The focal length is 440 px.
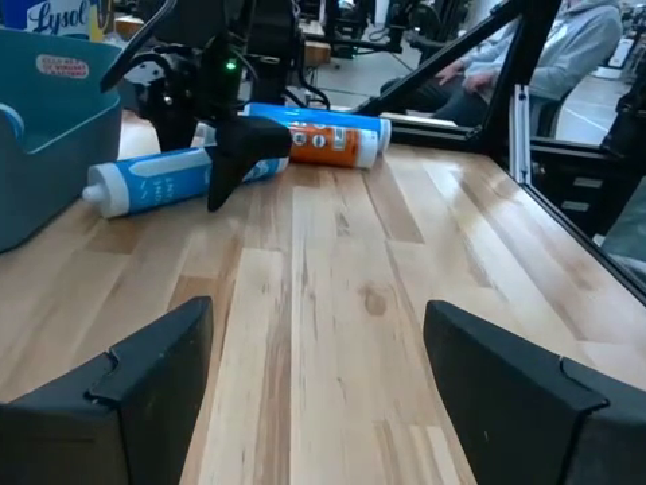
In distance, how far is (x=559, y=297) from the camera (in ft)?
1.28

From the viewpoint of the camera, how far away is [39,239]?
13.38 inches

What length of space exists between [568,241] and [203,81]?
41.0 centimetres

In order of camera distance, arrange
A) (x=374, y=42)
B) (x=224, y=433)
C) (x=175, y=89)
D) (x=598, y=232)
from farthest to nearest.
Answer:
(x=374, y=42)
(x=598, y=232)
(x=175, y=89)
(x=224, y=433)

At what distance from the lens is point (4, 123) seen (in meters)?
0.26

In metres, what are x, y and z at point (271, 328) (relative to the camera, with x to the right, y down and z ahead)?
(-0.036, 0.059, 0.300)

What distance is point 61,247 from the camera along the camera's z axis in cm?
33.7

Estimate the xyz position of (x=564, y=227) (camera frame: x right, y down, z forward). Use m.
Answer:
(0.275, -0.018, 0.519)

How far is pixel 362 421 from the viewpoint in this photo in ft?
0.81

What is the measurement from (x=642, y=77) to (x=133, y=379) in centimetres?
86.3

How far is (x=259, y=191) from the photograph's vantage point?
0.48m

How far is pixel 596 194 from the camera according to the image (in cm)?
74.9

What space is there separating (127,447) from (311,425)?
19.5 centimetres

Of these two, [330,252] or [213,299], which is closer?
[213,299]

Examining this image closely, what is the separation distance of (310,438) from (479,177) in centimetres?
48.7

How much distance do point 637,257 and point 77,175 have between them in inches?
100.68

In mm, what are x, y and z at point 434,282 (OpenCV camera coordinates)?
(94, 34, 381)

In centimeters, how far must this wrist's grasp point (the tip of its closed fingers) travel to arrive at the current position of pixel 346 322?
21.2

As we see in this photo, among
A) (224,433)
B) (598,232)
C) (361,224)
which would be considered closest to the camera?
(224,433)

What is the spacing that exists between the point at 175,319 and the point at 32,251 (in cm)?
31.2

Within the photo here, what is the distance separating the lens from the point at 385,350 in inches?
11.80

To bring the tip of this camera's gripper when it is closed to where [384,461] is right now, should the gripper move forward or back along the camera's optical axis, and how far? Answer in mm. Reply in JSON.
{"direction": "forward", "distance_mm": 119}

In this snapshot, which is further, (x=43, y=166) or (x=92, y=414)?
(x=43, y=166)

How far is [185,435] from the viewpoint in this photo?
0.275ft

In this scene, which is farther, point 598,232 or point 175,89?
point 598,232

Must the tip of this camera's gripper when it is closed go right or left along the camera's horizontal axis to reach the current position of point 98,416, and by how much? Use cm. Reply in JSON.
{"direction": "left", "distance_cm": 2.9}

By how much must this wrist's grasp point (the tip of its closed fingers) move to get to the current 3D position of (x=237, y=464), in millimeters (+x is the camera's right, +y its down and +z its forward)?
(-44, 90, 103)
